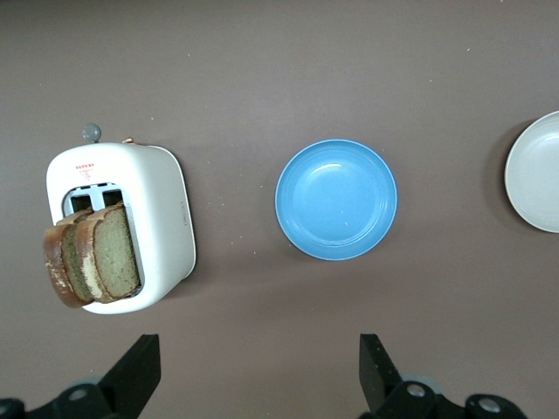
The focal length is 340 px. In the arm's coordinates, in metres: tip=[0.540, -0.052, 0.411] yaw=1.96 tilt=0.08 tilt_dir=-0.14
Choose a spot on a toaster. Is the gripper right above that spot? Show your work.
Toaster: pixel (148, 230)
Going straight down, the gripper lands at: (285, 213)
Offset right in the picture: about -0.172 m
Offset up in the picture: about 0.003 m
Picture right, in the arm's axes = (cos(yaw), sin(yaw)) = (cos(1.96), sin(1.96)) = (-0.379, 0.925)
Picture up, in the arm's axes = (-sin(yaw), cos(yaw)) = (-0.925, -0.379)
Move = offset right * picture right + offset up * picture up = -0.172 * (-0.379, 0.925) + 0.003 * (-0.925, -0.379) = (0.062, -0.160) m
New position = tip + move = (0.540, -0.052) + (0.062, -0.160) = (0.602, -0.212) m
Length of the move = sqrt(0.062^2 + (-0.160)^2) = 0.172 m
Lined up (within 0.02 m)? 0.172 >= 0.02, so no
